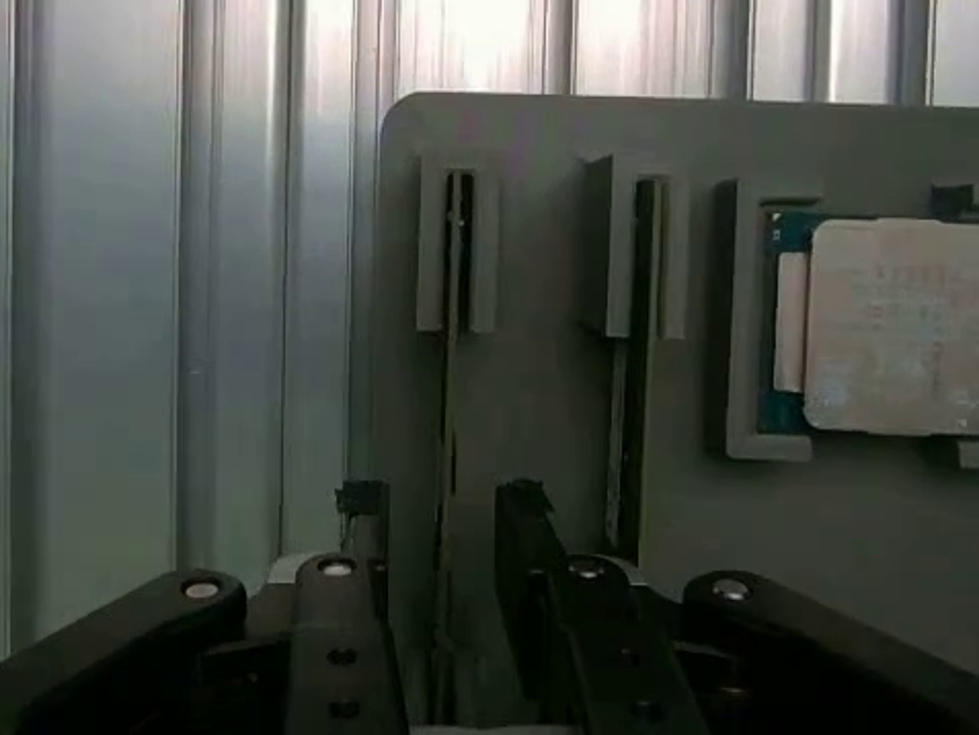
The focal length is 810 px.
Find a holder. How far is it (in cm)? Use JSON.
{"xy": [546, 384], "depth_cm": 17.6}
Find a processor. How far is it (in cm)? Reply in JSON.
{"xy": [902, 325], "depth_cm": 15.9}
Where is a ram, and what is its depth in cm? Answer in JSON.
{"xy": [448, 364], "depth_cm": 15.7}
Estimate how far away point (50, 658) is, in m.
0.082
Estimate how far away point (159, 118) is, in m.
0.184
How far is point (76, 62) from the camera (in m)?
0.184
